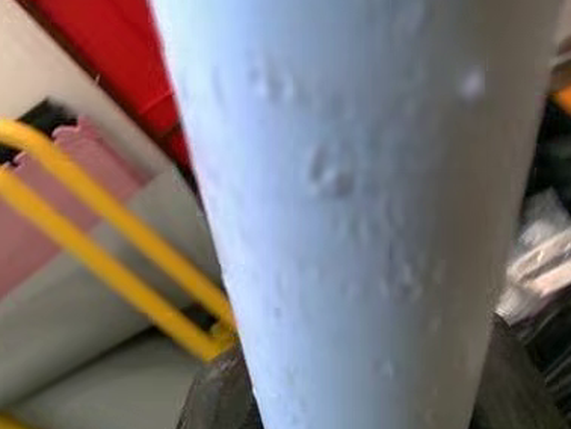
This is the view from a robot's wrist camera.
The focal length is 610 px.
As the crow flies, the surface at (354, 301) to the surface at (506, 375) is 0.03 m.
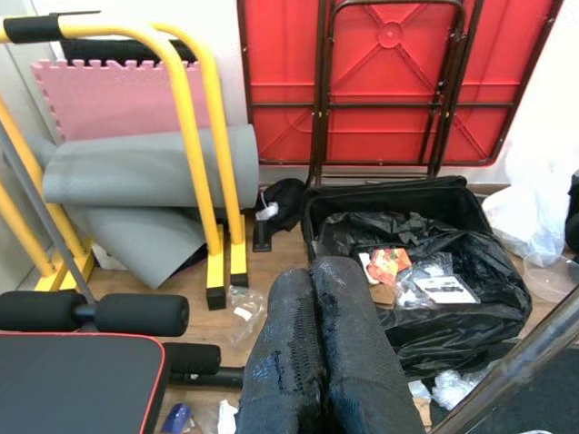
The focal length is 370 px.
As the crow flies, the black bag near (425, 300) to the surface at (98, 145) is 0.98 m.
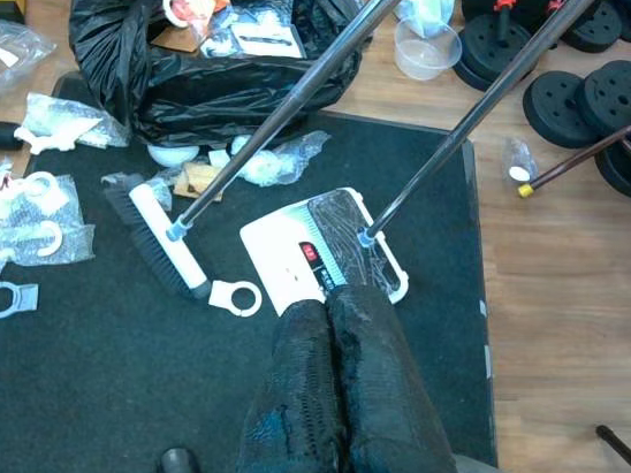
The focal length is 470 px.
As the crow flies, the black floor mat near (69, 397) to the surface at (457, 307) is 0.71 m.
